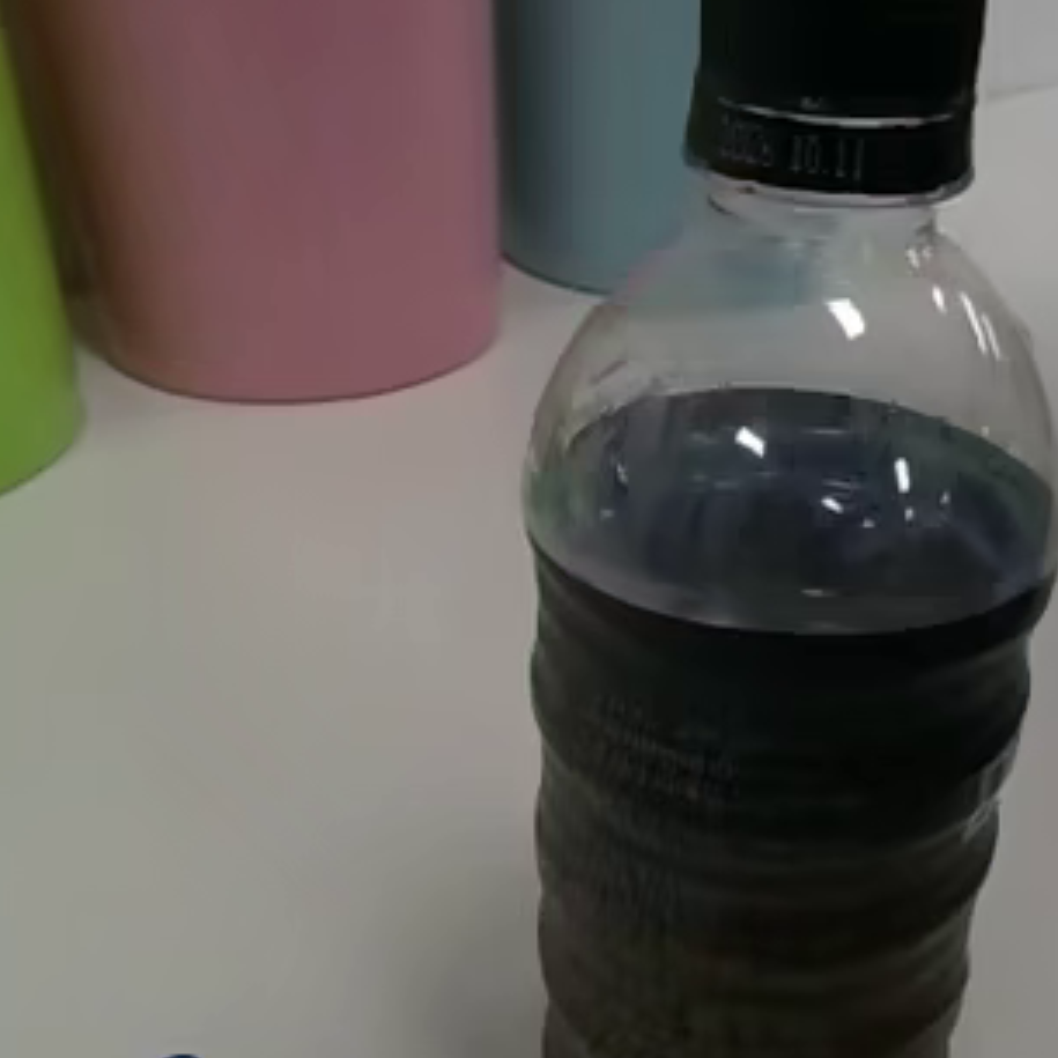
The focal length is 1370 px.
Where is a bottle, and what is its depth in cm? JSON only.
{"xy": [789, 629], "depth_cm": 15.1}
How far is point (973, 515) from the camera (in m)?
0.154
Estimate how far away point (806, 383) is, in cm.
14.9
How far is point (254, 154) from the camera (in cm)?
42.9
